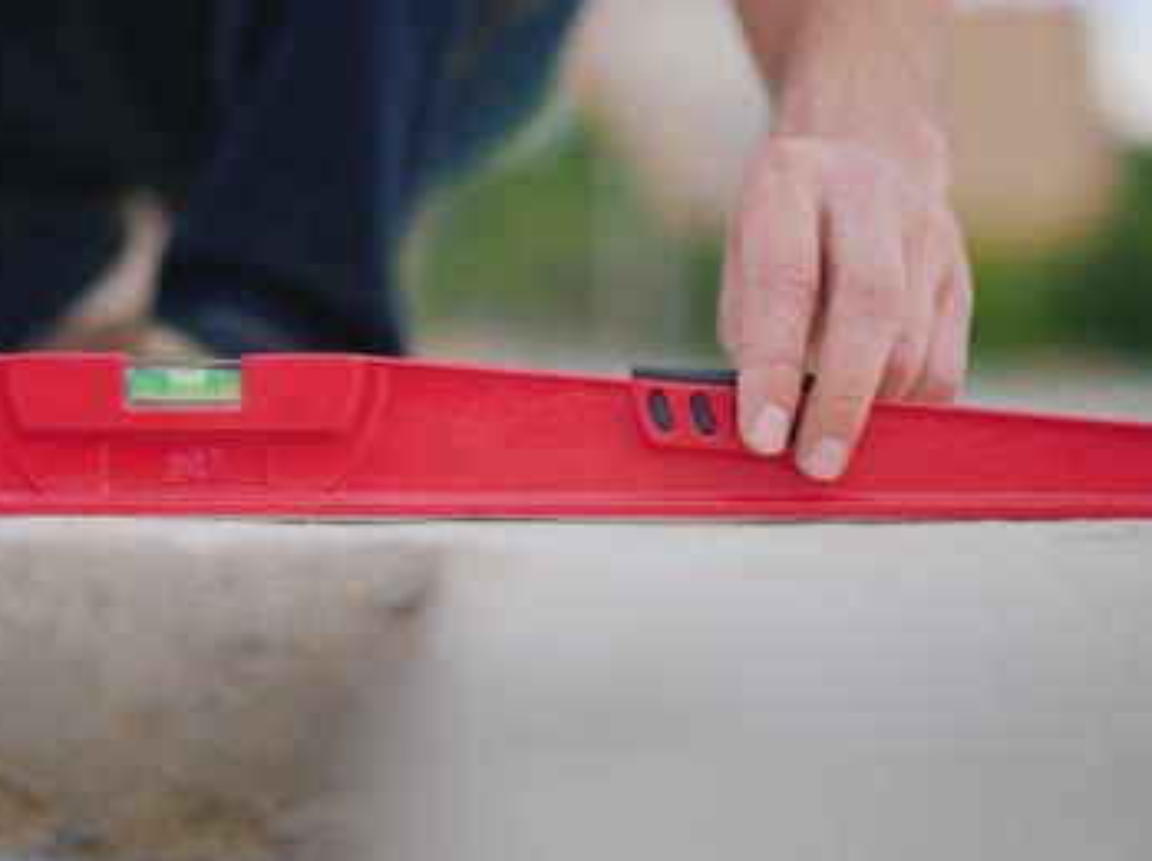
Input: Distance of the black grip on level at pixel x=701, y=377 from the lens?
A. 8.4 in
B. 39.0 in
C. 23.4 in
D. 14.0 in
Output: C
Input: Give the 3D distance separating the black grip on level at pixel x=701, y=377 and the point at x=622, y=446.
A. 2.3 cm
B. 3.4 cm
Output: B
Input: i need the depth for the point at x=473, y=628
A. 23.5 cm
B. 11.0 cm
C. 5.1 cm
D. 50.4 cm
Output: D
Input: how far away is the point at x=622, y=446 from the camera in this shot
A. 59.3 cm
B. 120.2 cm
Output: A
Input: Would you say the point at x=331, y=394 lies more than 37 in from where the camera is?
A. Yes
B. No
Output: B
